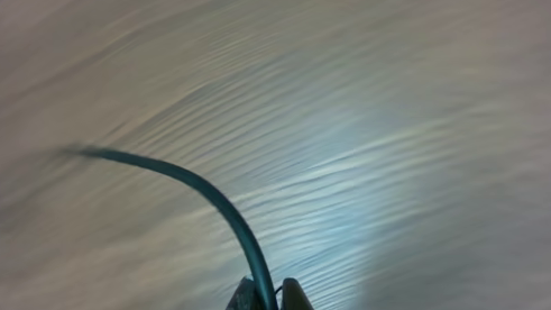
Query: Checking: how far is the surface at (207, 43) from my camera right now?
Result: ~38.9 cm
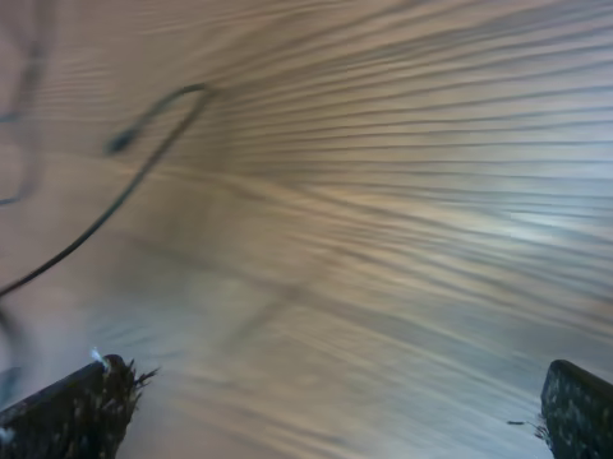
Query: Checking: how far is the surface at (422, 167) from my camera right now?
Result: ~23.5 cm
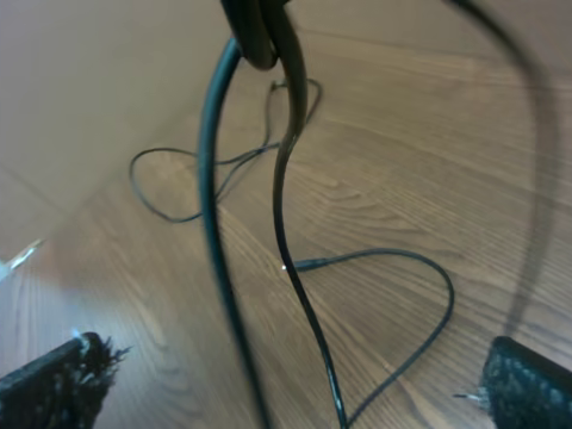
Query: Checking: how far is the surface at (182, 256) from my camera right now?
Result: ~54.8 cm
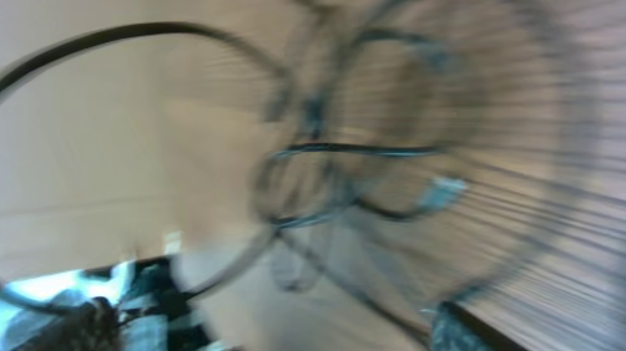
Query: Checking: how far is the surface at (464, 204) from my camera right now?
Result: ~23.9 cm
